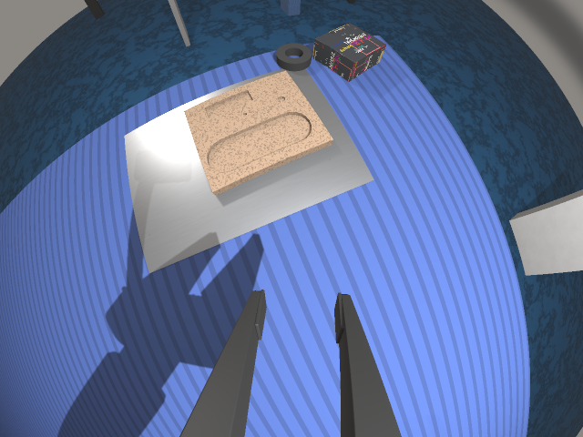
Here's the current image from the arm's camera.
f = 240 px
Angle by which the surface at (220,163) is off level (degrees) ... 0
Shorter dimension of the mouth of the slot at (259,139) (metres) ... 0.054
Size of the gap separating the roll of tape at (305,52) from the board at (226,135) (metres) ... 0.017
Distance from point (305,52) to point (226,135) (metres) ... 0.214
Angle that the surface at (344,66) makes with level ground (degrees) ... 90
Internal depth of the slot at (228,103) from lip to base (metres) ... 0.006
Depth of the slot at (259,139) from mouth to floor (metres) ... 0.007
